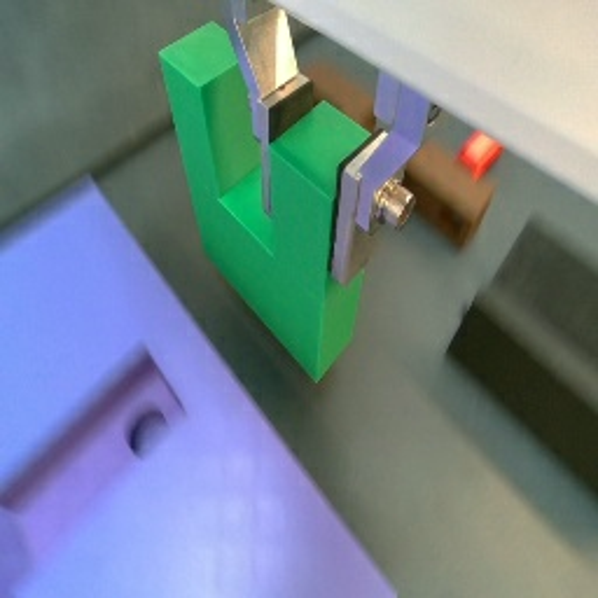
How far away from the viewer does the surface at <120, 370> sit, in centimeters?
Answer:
17.1 cm
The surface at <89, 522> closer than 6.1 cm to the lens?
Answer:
No
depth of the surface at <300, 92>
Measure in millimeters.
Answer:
136 mm
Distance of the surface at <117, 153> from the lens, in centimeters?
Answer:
30.9 cm
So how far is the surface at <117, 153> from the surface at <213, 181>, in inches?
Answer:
6.8 in
